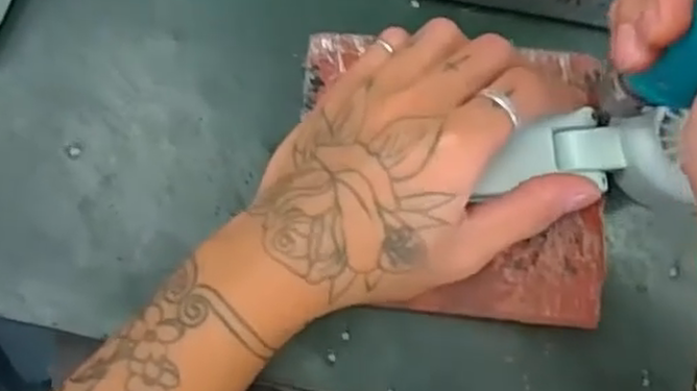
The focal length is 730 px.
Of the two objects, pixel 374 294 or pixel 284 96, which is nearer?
pixel 374 294

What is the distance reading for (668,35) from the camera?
0.25 meters

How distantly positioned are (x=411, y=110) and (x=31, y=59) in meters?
0.22

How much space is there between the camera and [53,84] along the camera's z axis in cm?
38.6

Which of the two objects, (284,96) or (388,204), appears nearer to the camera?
(388,204)

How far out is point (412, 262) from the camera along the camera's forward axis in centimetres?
31.1

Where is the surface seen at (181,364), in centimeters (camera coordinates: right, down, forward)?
(-6.9, 6.8, 30.3)

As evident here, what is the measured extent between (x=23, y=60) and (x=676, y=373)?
38.1cm

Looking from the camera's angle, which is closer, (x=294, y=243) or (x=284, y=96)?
(x=294, y=243)

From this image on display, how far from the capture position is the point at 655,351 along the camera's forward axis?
0.41m

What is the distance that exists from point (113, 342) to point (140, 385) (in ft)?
0.09

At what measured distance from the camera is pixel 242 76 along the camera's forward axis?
399 mm

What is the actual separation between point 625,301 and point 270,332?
0.20m

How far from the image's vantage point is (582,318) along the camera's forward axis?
0.37 metres

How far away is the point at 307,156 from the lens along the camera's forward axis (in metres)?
0.32

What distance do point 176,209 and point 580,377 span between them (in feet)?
0.73

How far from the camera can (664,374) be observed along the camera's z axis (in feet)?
1.35

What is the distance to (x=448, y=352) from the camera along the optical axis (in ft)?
1.30

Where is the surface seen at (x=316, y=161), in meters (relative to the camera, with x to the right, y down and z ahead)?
(-0.015, -0.015, 0.317)

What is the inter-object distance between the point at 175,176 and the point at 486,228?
16.6 centimetres

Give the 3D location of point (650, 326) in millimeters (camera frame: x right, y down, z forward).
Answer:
(149, 64, 413)
